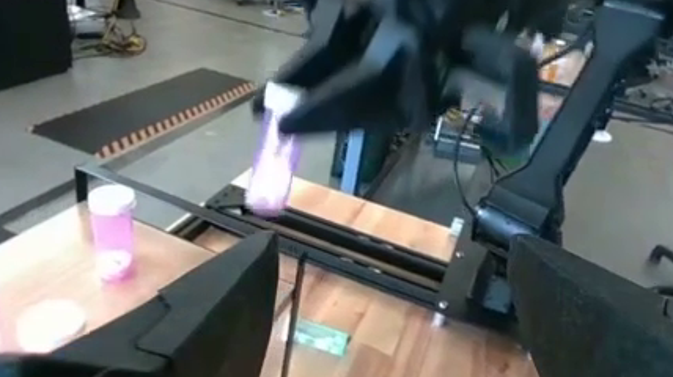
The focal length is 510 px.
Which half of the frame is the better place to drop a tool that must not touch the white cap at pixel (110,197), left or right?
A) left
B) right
B
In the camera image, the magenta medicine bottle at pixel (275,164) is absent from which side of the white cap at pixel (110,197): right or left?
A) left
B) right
A
